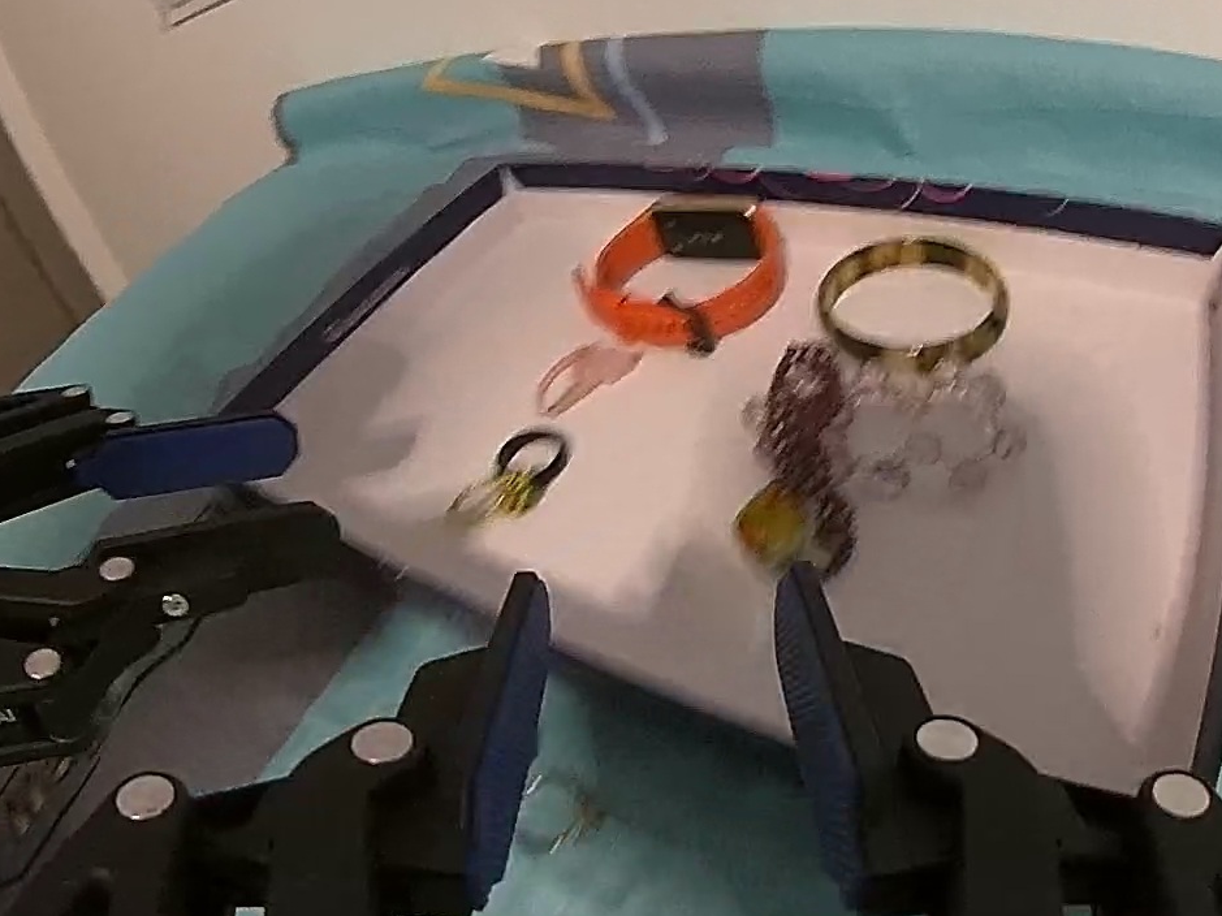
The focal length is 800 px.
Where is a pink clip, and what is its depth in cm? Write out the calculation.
Location: (597, 362)
Opposite edges: (536, 399), (624, 348)
Apparent size = √((624 − 536)² + (399 − 348)²) = 102 px
Physical size ≈ 3.4 cm
Depth = focal length × physical size ÷ apparent size = 800 × 3.4 ÷ 102 = 26.7 cm
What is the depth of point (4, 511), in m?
0.15
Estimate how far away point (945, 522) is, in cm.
18.7
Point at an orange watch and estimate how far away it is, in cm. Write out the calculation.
Location: (677, 227)
Opposite edges: (606, 330), (771, 218)
Apparent size = √((771 − 606)² + (330 − 218)²) = 199 px
Physical size ≈ 6.9 cm
Depth = focal length × physical size ÷ apparent size = 800 × 6.9 ÷ 199 = 27.7 cm
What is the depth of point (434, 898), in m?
0.06
